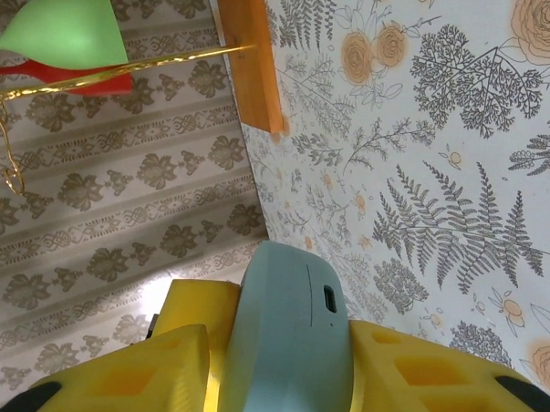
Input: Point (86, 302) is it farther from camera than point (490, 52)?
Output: Yes.
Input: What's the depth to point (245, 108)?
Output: 513mm.
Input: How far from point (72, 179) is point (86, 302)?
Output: 228mm.
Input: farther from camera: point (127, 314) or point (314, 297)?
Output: Point (127, 314).
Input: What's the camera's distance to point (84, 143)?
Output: 609mm.
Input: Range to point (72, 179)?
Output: 611mm.
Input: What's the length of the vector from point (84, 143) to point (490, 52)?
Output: 614mm.
